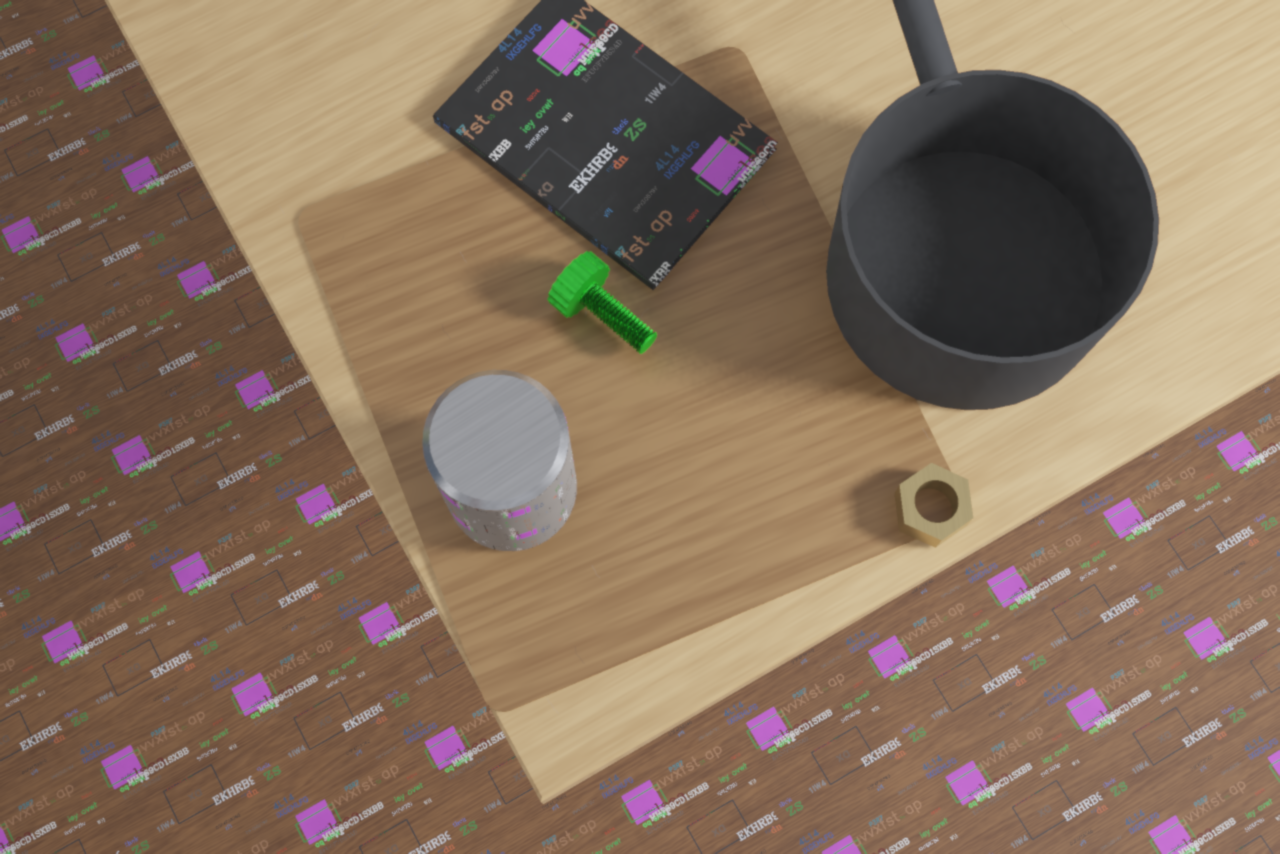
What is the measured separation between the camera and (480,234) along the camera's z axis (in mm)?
954

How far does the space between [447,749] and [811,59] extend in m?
0.951

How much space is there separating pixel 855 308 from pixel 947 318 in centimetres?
8.1

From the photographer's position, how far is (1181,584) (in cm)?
173.3

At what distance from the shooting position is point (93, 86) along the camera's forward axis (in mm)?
1901

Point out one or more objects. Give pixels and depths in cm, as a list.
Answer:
- pot (986,230): 94.9 cm
- bolt (591,295): 91.6 cm

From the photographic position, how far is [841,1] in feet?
3.278

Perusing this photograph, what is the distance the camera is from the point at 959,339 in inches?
36.63

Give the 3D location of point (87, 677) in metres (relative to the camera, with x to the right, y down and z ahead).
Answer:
(-0.591, 0.268, 1.708)

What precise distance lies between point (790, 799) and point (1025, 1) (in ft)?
3.092

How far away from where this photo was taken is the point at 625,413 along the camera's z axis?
3.027ft

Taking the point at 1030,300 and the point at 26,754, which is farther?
the point at 26,754

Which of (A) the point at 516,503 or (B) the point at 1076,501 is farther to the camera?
(B) the point at 1076,501

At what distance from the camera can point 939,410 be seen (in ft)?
3.036

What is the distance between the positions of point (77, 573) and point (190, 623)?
139 millimetres

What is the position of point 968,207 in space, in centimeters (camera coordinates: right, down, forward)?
(19.6, -13.1, 95.3)

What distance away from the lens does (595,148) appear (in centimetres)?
95.8

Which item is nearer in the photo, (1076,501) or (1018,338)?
(1018,338)
